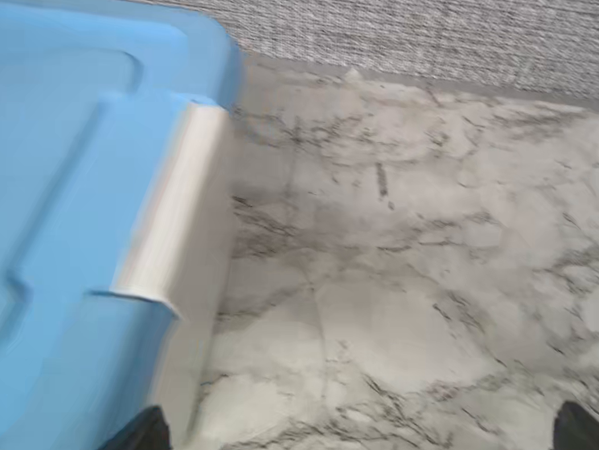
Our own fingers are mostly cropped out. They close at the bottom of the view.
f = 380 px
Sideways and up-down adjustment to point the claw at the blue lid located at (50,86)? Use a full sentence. Before approaching the blue lid, the arm must first move 14.8 cm left and 5.5 cm up.
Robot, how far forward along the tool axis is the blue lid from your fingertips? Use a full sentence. Moving straight along its axis, the tool tip reaches the level of the blue lid after 13.5 cm.
